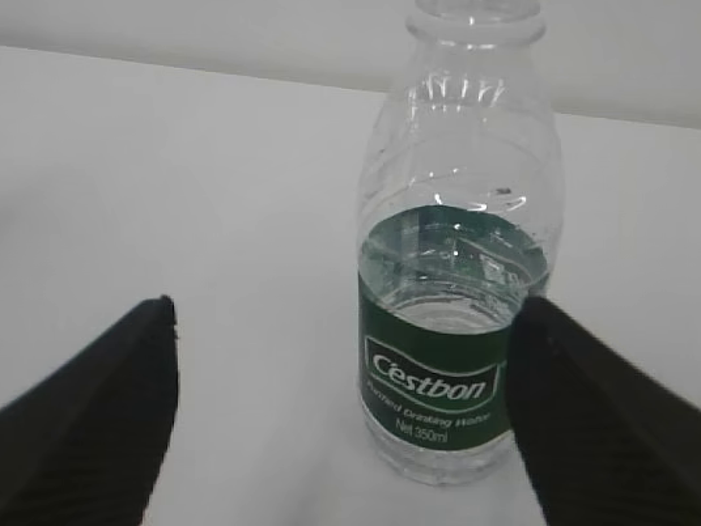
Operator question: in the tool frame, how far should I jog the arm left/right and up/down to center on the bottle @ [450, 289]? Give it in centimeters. Move 3.1 centimetres right and 2.3 centimetres down.
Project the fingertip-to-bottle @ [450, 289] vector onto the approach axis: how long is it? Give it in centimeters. Still 4.6 centimetres.
